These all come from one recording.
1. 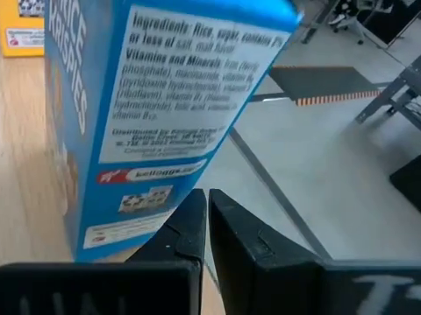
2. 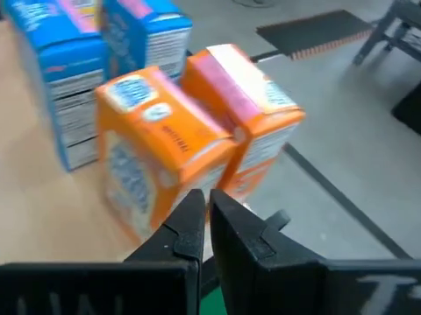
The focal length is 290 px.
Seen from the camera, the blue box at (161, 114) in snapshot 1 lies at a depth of 7 centimeters.
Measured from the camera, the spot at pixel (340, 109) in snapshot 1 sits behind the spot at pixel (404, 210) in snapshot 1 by 56 centimeters.
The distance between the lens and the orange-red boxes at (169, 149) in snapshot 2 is 13 centimeters.
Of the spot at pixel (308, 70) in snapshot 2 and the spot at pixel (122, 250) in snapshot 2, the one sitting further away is the spot at pixel (308, 70) in snapshot 2.
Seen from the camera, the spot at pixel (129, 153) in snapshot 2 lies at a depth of 15 centimeters.
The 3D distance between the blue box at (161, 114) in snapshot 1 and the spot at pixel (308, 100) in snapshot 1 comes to 245 centimeters.
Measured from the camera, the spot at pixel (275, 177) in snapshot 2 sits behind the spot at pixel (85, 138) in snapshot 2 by 139 centimeters.
